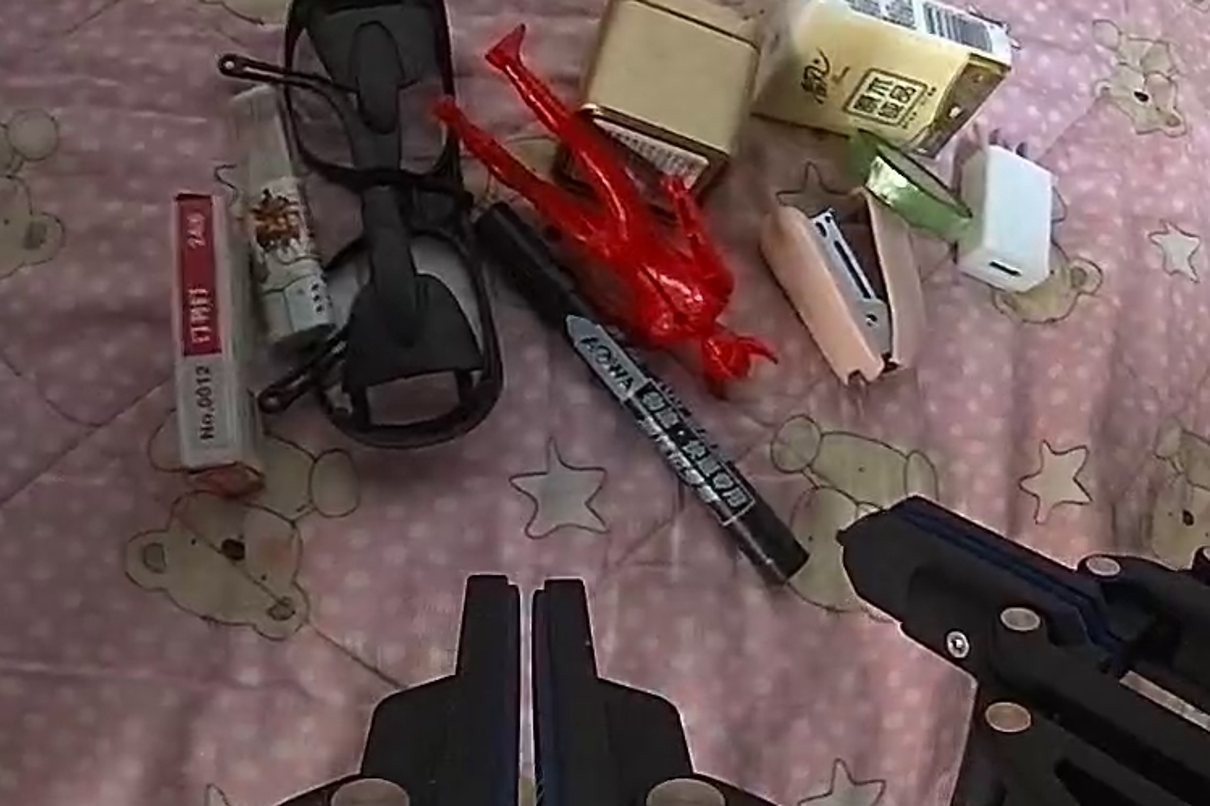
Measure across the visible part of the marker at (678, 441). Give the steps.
Real span ≈ 13.5 cm
Opposite edges: (483, 210), (791, 576)
Apparent span = √((791 - 483)² + (576 - 210)²) = 478 px
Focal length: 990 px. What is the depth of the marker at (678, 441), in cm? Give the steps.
Distance = focal length · real span / apparent span = 990 · 13.5 / 478 = 28.0 cm
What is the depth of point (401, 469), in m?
0.26
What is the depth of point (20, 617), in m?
0.23
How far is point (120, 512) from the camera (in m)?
0.25
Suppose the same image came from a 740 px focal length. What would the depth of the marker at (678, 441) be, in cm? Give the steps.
Distance = focal length · real span / apparent span = 740 · 13.5 / 478 = 20.9 cm
